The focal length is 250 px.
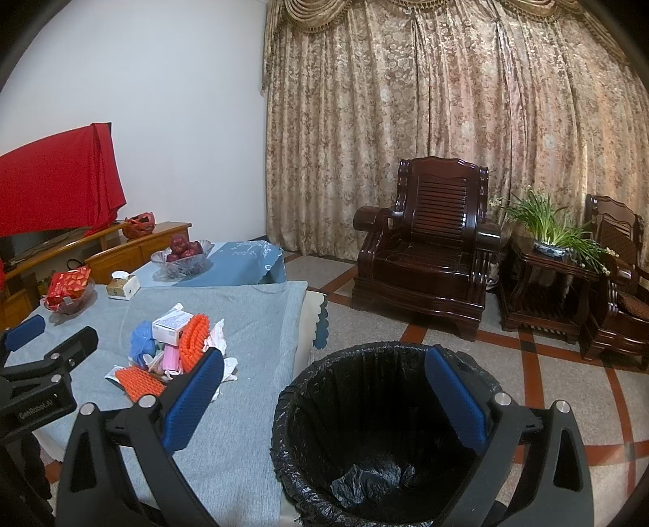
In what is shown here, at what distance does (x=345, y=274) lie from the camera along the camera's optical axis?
2.153 m

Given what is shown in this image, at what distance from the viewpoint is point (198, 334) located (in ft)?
1.257

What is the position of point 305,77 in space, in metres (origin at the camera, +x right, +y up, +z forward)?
(-0.199, 2.074, 1.979)

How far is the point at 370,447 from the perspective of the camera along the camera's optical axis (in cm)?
42.7

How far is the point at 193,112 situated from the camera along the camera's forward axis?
5.409 feet

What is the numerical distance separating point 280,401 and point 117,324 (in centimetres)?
56.8

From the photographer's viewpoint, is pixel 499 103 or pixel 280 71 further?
pixel 280 71

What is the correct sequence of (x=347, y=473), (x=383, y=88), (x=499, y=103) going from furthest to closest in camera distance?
(x=383, y=88) > (x=499, y=103) > (x=347, y=473)

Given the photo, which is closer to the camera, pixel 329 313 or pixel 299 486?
pixel 299 486

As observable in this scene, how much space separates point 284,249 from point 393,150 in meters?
1.591

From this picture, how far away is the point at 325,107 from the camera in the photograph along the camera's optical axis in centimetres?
203.1

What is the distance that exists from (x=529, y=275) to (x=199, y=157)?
2.684 m

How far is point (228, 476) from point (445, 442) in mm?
366

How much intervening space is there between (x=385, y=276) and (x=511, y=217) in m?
1.110

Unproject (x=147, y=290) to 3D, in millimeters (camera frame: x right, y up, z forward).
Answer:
(-606, -49, 696)

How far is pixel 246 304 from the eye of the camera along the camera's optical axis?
0.621 meters

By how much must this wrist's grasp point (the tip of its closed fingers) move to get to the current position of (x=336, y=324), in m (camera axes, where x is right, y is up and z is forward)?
(0.069, -0.246, 1.306)

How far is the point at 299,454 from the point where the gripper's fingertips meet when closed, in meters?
0.236

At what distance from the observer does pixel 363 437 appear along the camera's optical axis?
435mm

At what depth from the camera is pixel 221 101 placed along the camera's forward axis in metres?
1.857

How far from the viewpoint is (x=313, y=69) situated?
75.77 inches

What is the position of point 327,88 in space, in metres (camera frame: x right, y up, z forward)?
(0.023, 1.857, 1.947)

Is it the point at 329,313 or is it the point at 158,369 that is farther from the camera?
the point at 329,313

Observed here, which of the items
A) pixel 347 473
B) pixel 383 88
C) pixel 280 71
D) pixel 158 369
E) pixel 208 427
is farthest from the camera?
pixel 280 71

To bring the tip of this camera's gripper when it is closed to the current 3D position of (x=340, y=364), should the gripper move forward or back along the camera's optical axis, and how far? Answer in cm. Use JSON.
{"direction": "forward", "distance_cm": 26.9}

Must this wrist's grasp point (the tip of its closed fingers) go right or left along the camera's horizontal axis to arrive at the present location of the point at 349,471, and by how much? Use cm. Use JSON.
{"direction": "right", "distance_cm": 4.8}

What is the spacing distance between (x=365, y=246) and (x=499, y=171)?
126.8 centimetres
